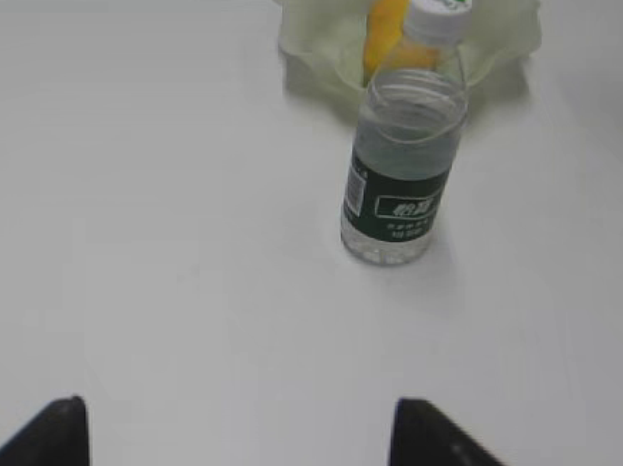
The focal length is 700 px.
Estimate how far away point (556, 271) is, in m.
0.443
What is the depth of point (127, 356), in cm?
40.7
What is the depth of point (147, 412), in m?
0.383
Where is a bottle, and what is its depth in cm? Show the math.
Location: (415, 101)
Edge pixels: (360, 110), (459, 136)
Size in pixels = sqrt((459 - 360)**2 + (136 - 110)**2) = 102 px
True size ~ 5.5 cm
Distance = focal length * true size / size in pixels = 700 * 5.5 / 102 = 37.7 cm
